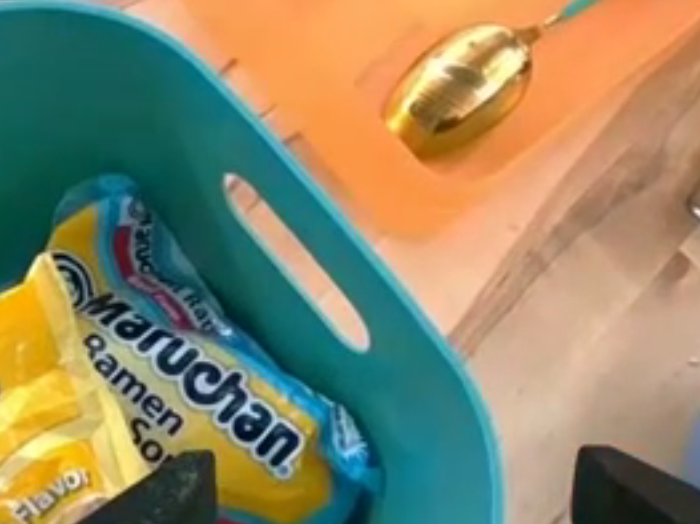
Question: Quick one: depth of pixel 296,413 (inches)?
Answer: Depth: 9.5 inches.

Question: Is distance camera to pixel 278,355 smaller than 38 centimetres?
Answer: Yes

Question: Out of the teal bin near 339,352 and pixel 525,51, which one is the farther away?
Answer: Pixel 525,51 is deeper.

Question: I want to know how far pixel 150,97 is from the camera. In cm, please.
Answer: The depth is 23.1 centimetres.

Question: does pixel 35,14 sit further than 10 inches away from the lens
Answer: No

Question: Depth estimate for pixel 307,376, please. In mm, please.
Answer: 265 millimetres, roughly.

